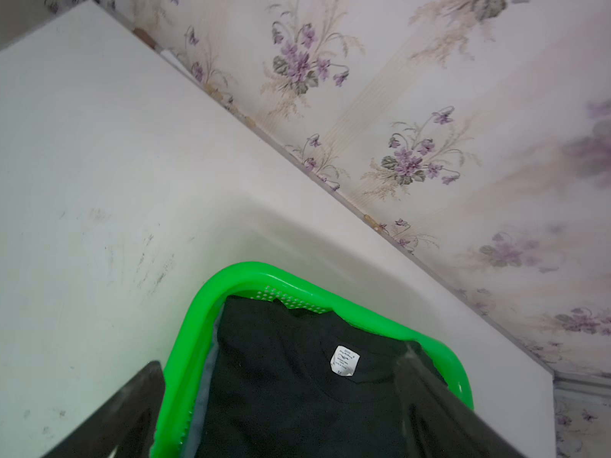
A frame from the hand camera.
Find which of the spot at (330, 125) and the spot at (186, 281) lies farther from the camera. the spot at (330, 125)
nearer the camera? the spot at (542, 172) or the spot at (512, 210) the spot at (542, 172)
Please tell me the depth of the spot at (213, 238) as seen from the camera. 33.7cm
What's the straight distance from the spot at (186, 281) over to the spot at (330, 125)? 28.8cm
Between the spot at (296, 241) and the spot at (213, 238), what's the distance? 12.5cm
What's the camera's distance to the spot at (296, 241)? 39.8cm
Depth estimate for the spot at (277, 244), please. 38.1cm
